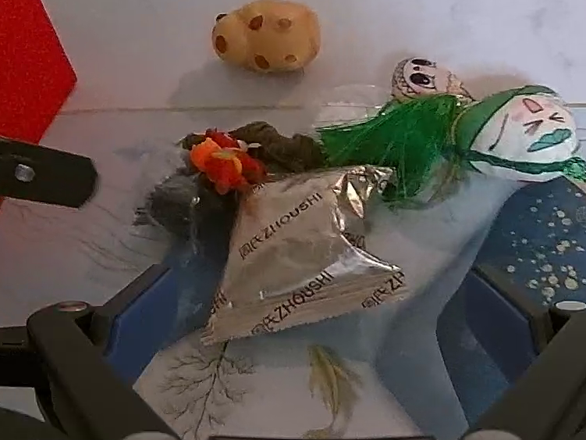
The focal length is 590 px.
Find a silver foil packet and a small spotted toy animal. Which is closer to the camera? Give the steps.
Silver foil packet: pixel (299, 261), depth: about 24.6 cm
Small spotted toy animal: pixel (269, 35), depth: about 36.6 cm
Compare the depths: 24.6 < 36.6
Answer: silver foil packet
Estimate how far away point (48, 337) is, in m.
0.078
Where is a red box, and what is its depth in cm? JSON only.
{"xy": [8, 77], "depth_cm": 35.4}
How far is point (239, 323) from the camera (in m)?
0.246
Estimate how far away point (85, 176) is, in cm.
19.4
